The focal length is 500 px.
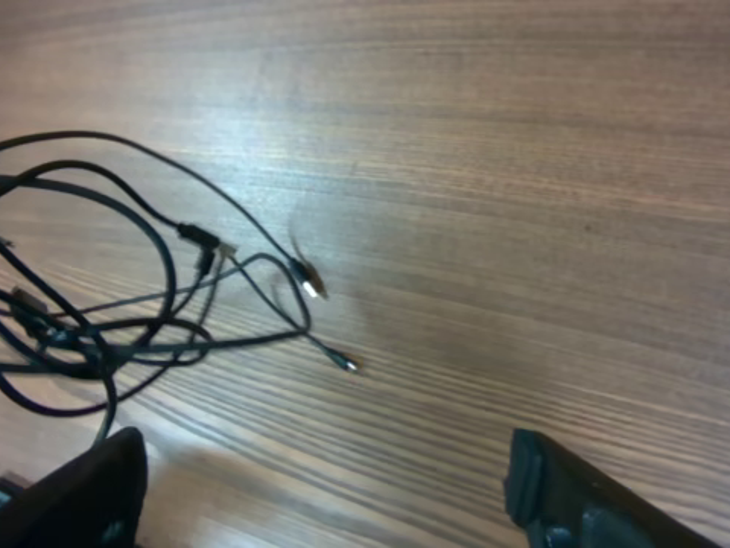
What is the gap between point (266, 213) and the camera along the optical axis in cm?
41.0

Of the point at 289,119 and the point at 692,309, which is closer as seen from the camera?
the point at 692,309

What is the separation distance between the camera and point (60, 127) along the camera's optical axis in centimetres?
49.3

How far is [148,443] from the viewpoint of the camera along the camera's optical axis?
434mm

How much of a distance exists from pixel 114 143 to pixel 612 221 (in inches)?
17.30

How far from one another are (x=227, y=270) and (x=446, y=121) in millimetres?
216

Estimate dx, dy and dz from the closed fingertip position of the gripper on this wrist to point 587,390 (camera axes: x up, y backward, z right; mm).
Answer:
(-41, -235, 151)

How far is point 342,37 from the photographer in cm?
39.9

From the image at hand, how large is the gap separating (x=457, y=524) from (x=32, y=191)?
51.7 centimetres

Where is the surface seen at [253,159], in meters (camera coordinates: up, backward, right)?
(0.099, -0.418, -0.096)

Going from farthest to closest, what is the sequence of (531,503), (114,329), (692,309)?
(114,329)
(692,309)
(531,503)

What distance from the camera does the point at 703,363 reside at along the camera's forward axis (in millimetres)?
311

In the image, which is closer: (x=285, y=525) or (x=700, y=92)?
(x=700, y=92)

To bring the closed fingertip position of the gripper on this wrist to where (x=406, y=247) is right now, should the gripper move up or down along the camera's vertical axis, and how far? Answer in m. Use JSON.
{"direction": "up", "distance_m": 0.055}

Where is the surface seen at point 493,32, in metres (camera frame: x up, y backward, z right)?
(0.175, -0.362, 0.093)

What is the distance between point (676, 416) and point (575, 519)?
0.292 metres

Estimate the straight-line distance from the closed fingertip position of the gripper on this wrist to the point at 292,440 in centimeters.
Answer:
31.7

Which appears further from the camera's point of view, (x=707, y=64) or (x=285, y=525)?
(x=285, y=525)

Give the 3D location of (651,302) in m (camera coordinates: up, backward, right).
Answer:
(-0.018, -0.321, 0.180)

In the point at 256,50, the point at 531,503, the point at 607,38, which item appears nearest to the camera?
the point at 531,503

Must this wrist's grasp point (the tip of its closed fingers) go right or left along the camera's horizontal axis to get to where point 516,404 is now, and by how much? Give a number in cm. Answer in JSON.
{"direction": "right", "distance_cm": 10.9}

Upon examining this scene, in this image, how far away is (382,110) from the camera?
385 millimetres

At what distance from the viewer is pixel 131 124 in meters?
0.463

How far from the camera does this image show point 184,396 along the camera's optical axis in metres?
0.425

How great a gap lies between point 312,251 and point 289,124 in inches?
4.35

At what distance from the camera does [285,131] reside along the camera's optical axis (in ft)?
1.345

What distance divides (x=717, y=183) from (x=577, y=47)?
12.5 cm
